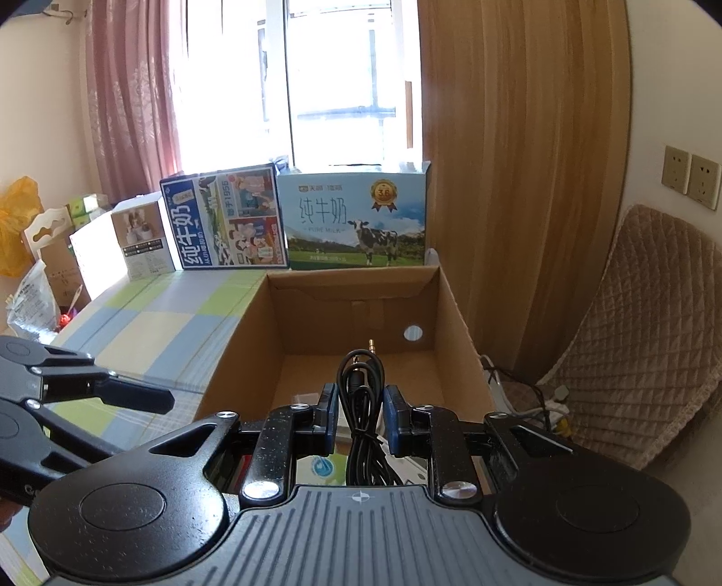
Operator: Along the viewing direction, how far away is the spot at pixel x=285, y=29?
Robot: 120 centimeters.
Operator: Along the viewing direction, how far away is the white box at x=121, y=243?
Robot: 64 centimeters.
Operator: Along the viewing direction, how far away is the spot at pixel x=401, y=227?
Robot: 57 centimeters.
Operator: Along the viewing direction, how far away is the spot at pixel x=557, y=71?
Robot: 47 centimeters.
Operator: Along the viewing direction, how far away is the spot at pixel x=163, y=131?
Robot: 131 centimeters.
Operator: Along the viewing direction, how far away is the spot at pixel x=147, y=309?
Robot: 59 centimeters.
